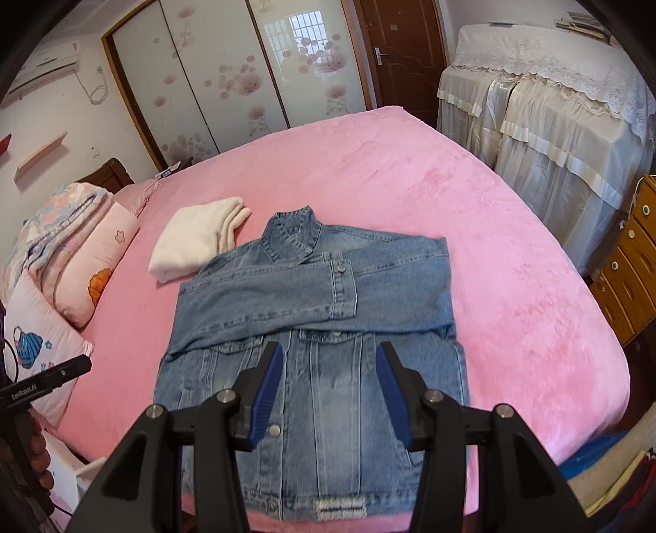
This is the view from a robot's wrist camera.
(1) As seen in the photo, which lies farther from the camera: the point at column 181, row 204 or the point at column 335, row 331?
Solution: The point at column 181, row 204 is further.
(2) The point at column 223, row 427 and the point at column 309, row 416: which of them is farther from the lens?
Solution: The point at column 309, row 416, by depth.
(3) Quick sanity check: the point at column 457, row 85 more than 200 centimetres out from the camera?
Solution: no
